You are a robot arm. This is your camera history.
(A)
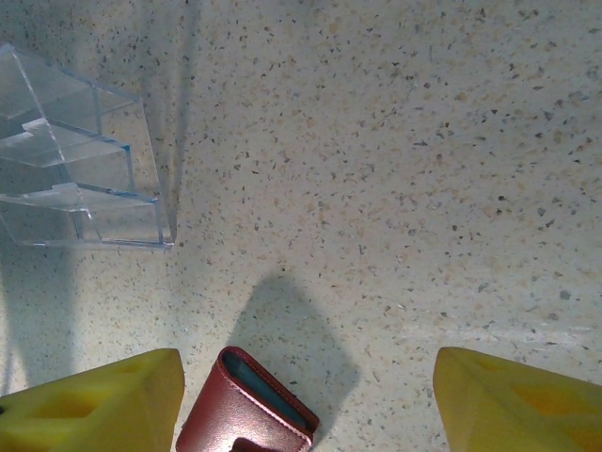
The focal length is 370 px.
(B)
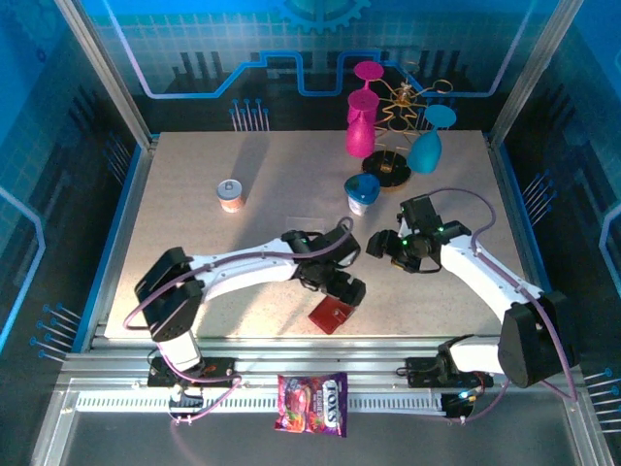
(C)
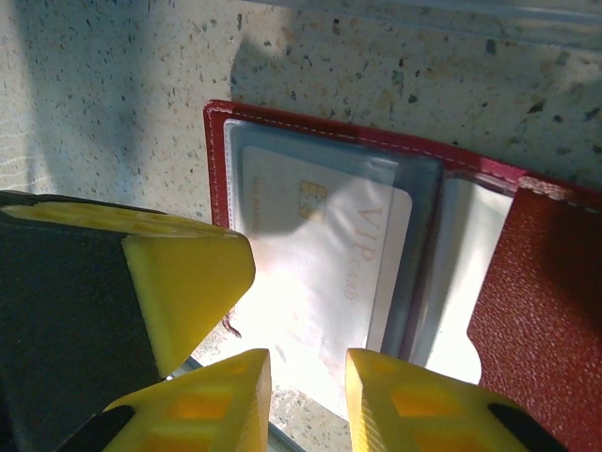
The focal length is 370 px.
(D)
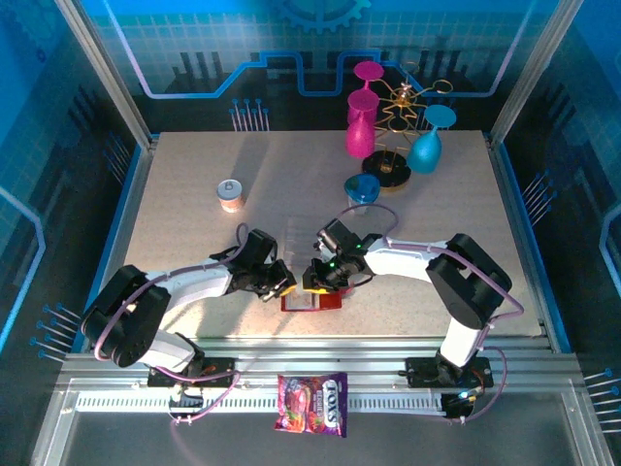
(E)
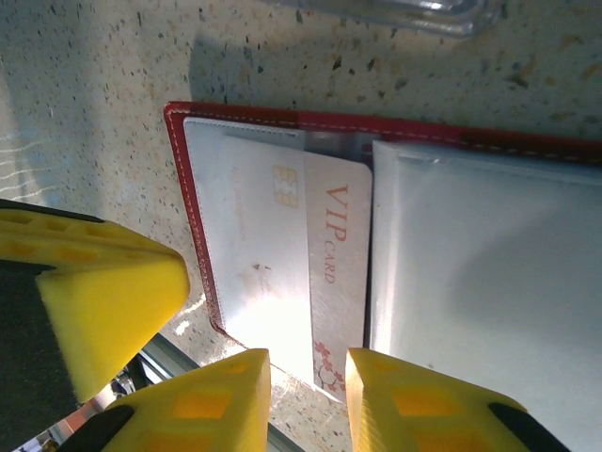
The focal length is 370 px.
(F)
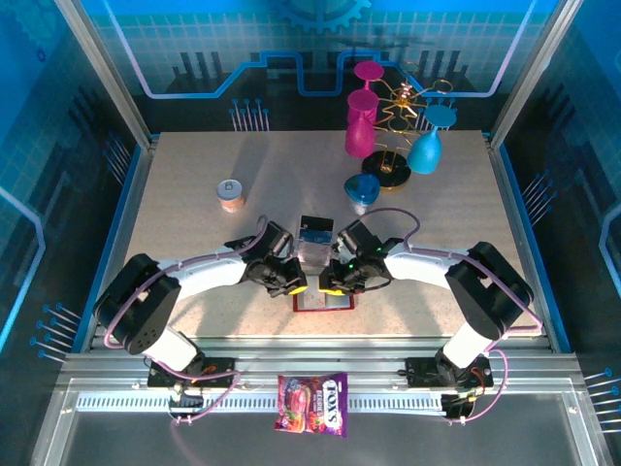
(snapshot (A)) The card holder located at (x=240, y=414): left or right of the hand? left
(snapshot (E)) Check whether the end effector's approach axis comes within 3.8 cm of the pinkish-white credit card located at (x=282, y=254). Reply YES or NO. YES
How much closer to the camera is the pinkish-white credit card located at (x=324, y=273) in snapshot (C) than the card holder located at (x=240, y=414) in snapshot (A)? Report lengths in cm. 10.5
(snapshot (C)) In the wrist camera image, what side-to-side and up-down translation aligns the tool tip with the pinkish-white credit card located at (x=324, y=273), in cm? right: 0.5 and up: 1.2
